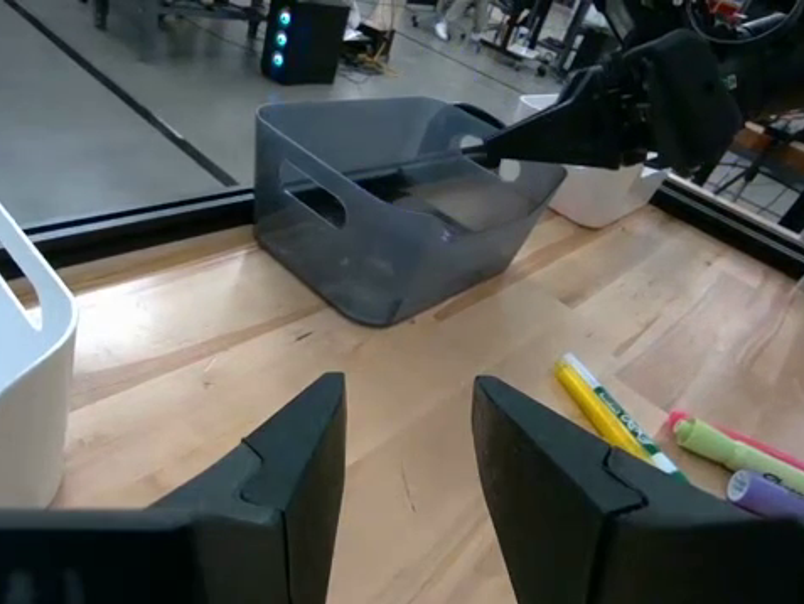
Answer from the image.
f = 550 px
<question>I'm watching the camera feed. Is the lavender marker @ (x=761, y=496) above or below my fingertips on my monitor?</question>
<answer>Below.</answer>
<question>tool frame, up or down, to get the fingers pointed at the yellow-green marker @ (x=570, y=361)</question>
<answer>down</answer>
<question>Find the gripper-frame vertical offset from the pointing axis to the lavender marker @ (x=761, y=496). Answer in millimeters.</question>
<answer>down: 128</answer>
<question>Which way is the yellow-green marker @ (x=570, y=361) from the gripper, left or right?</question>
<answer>right</answer>
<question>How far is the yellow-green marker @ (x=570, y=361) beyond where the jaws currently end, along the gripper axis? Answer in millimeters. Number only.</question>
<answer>207</answer>
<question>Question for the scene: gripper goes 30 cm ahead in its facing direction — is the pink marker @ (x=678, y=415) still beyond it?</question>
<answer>No.</answer>
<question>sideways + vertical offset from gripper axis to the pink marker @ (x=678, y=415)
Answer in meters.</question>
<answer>right: 0.176; down: 0.118</answer>
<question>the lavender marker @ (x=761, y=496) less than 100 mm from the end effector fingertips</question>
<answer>No.</answer>
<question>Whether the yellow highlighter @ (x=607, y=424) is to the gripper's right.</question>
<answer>Yes.</answer>
